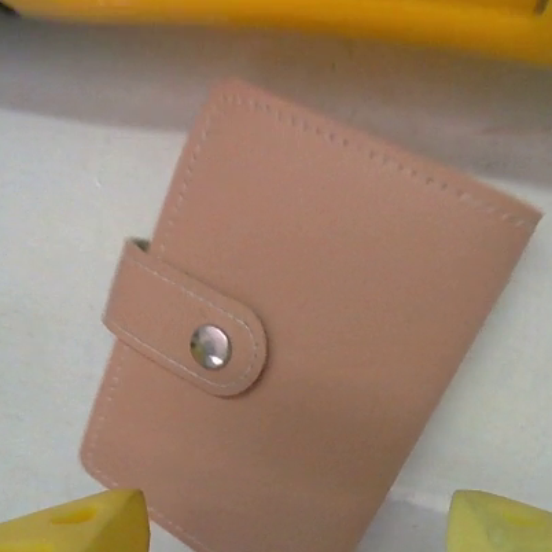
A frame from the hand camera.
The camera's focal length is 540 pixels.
- What's the grasp width for the tan card holder at 309,364? Report lengths in centimetres.
- 7.8 centimeters
- How far is the tan card holder at 309,364 from me, looking through this camera? Report lengths in centimetres.
- 11.5 centimeters
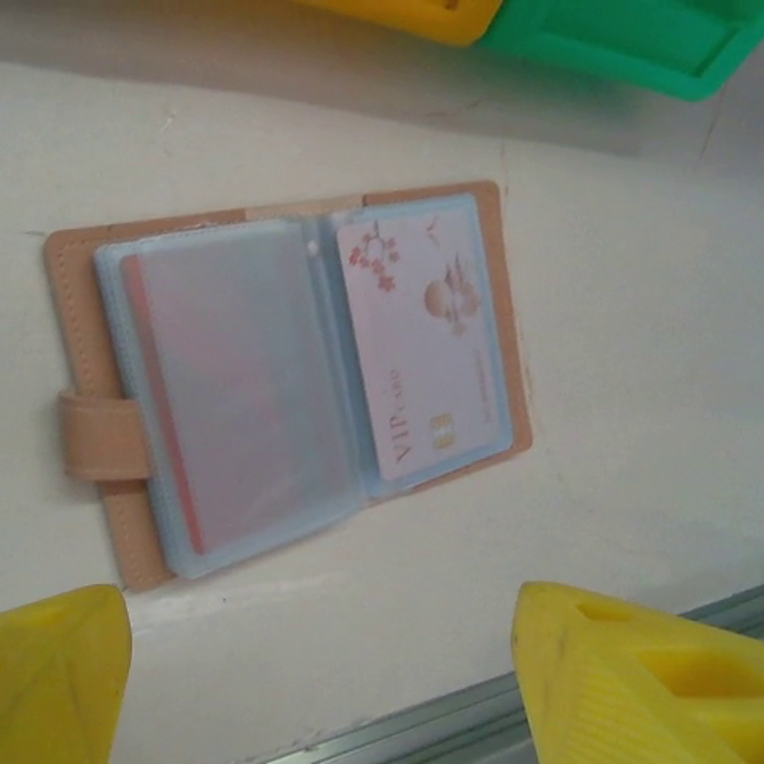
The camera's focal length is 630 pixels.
- How far is the pale pink card at 424,352 from me, looking through this camera? Report lengths in centimetres.
- 21.8 centimeters
